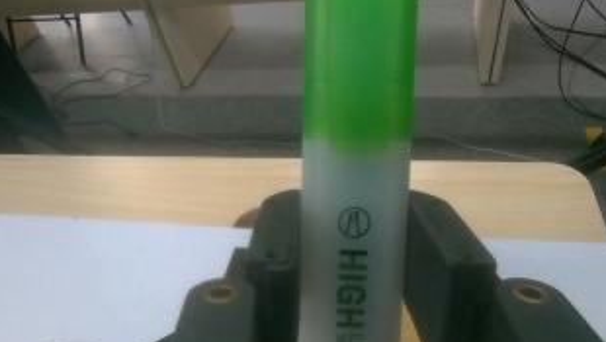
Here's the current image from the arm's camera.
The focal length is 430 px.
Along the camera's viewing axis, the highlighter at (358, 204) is 8.6 cm out.
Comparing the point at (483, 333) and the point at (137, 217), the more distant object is the point at (137, 217).
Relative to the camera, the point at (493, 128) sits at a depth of 133.8 cm.
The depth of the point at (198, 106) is 160.9 cm.
